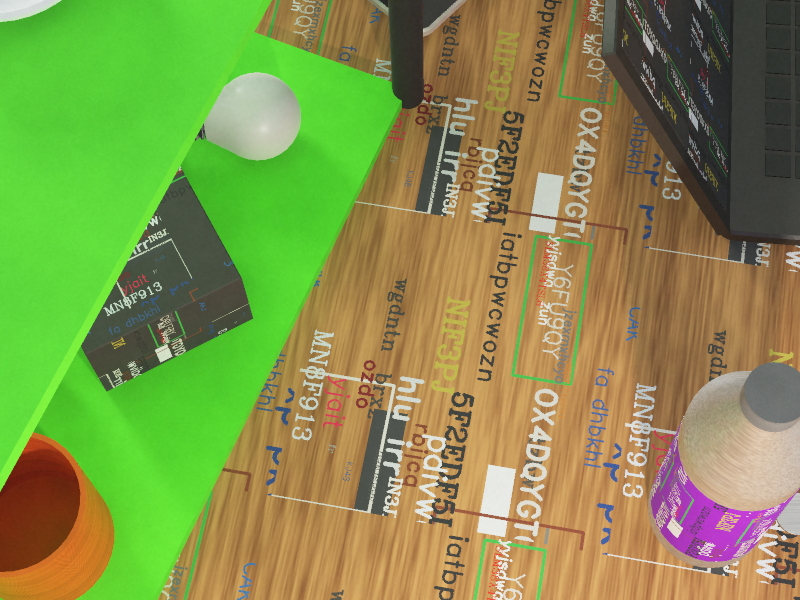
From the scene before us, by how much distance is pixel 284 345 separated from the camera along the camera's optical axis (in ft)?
3.068

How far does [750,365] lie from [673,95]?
0.177 meters

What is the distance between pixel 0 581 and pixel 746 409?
15.54 inches

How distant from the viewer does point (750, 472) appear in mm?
736

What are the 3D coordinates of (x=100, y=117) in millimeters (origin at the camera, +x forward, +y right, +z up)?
(648, -127, 78)

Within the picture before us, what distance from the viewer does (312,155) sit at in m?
0.977

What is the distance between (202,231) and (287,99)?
0.109 m

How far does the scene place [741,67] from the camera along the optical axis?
99.3 cm

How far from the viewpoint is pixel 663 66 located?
849mm

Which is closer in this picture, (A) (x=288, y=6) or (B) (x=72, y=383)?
(B) (x=72, y=383)

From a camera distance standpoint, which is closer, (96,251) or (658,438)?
(96,251)

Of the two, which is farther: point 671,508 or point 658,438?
point 658,438

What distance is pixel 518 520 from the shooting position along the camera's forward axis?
88.8 cm

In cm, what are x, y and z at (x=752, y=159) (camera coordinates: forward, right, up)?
(96.6, 22.3, 8.9)

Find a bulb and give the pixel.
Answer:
(254, 117)

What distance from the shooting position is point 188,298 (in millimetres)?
872

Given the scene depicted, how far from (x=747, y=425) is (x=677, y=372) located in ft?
0.664

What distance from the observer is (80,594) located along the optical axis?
86.4 cm
